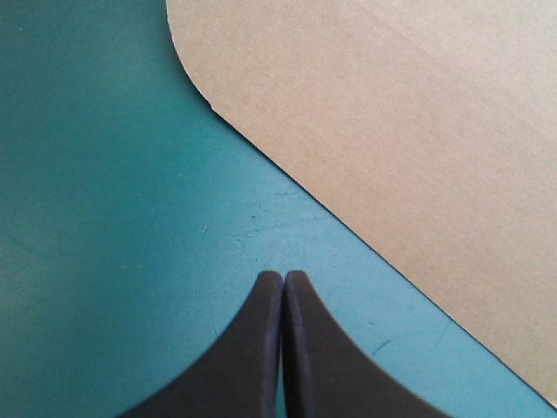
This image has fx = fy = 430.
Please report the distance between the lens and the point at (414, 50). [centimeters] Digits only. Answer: 26.5
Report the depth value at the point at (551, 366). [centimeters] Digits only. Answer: 20.7
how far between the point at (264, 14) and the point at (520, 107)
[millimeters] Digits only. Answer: 165
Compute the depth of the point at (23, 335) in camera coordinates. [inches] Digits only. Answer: 8.8
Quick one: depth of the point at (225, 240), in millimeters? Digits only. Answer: 235
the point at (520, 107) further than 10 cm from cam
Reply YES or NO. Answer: YES.
